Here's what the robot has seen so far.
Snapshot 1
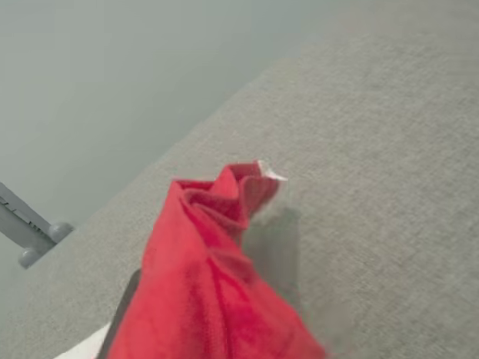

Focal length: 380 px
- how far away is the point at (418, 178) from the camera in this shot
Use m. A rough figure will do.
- About 0.18 meters.
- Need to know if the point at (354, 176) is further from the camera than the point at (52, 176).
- No.
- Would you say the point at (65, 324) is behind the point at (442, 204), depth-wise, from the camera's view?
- Yes.
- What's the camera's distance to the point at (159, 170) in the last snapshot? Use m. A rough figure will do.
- About 0.30 meters.
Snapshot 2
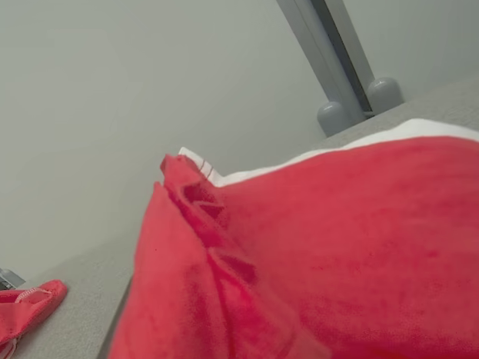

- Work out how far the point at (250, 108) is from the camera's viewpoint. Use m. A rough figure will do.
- About 0.64 meters.
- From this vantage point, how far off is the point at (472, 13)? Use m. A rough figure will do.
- About 0.55 meters.
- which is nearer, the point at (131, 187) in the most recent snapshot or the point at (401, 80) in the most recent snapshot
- The point at (401, 80) in the most recent snapshot.
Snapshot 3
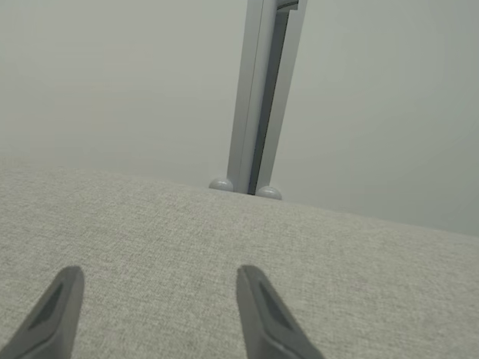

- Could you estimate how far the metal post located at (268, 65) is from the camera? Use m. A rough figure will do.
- About 0.55 meters.
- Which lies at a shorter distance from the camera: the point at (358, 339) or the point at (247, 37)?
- The point at (358, 339).
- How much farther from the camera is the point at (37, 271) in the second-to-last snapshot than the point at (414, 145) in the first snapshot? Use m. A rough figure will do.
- 0.76 meters.
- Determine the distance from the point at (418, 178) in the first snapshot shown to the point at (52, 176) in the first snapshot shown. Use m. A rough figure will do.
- About 0.53 meters.
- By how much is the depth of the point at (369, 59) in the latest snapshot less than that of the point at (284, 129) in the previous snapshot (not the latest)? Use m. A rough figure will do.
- 0.15 meters.
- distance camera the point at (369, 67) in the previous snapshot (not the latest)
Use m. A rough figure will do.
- About 0.60 meters.
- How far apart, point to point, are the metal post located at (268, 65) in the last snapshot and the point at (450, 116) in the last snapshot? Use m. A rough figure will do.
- About 0.22 meters.
